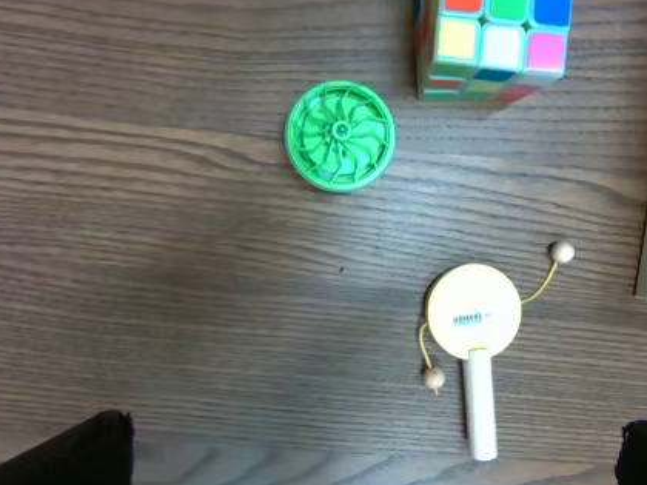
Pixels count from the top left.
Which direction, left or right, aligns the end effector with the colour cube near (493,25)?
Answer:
right
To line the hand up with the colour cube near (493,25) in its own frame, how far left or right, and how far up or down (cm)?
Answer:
right 4.7 cm, up 6.9 cm
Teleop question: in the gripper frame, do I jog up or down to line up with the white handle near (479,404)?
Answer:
down
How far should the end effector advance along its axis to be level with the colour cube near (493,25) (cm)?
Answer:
15.3 cm
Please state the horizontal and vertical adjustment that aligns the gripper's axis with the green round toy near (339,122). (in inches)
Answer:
left 0.7 in, up 1.1 in
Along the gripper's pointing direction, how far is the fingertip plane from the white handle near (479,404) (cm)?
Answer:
13.1 cm
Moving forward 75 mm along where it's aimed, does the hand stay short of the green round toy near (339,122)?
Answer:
yep
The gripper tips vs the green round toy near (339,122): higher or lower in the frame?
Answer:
lower
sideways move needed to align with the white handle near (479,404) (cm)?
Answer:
right 5.4 cm
